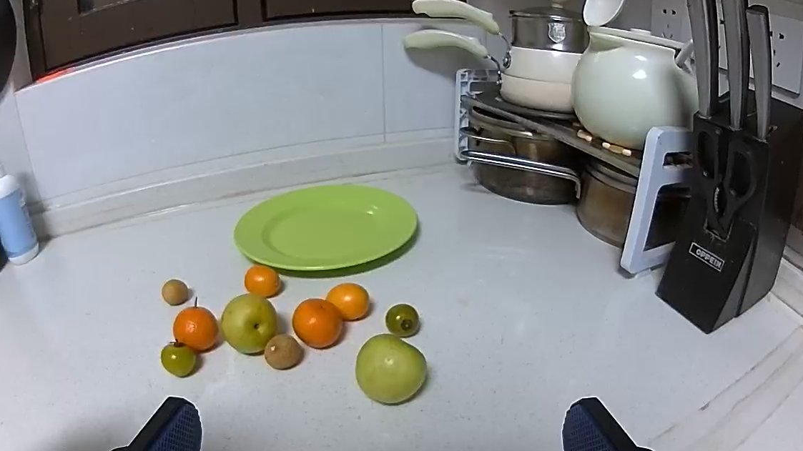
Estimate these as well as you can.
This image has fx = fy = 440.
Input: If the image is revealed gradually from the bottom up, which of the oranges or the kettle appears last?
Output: the kettle
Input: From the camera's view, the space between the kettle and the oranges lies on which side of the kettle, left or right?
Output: left
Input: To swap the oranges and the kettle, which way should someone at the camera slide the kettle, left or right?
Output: left
